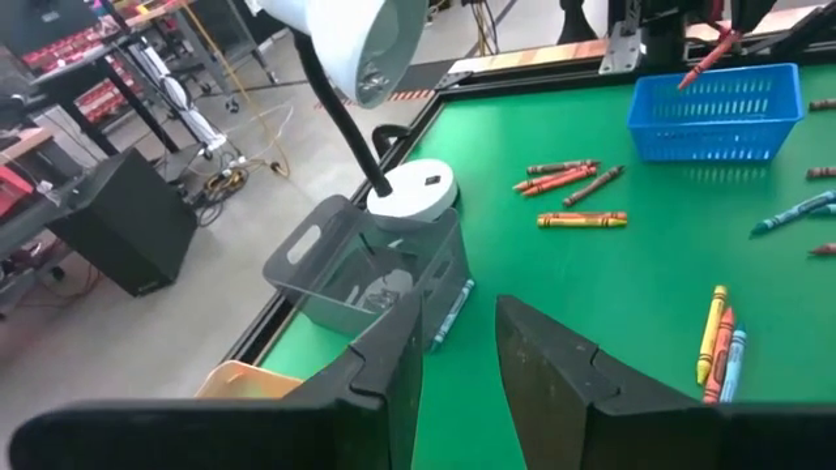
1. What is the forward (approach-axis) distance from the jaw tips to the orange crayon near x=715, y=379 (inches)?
6.1 in from the fingertips.
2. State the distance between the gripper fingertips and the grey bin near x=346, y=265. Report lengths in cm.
Around 44.8 cm to the grey bin near x=346, y=265.
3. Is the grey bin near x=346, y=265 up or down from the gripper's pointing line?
In the tool frame, pointing straight at the grey bin near x=346, y=265 requires the gripper to move down.
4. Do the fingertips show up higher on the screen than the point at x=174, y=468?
Yes.
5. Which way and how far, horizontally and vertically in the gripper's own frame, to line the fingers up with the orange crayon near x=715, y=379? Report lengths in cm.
Go 20.2 cm to the right and 14.4 cm down.
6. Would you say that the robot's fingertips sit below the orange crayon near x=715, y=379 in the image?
No.
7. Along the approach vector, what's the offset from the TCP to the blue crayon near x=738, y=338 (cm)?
That'd be 17.7 cm.
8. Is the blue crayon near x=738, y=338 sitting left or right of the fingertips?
Should be right.
